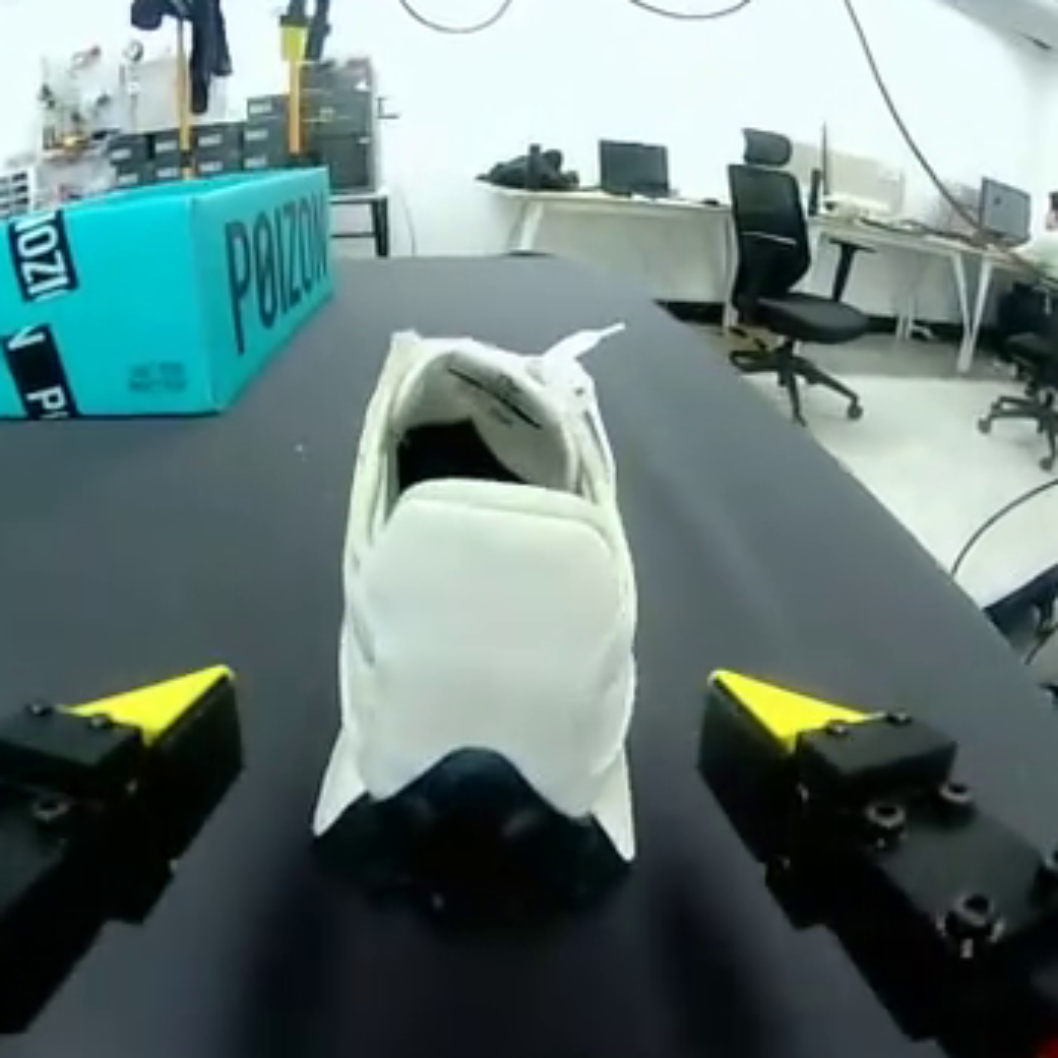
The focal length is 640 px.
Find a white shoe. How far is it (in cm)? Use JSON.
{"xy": [492, 593], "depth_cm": 11.0}
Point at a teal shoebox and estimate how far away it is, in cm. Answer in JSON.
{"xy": [138, 303], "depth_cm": 39.6}
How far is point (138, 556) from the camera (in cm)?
28.8
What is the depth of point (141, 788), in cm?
7.0
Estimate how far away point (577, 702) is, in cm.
11.1
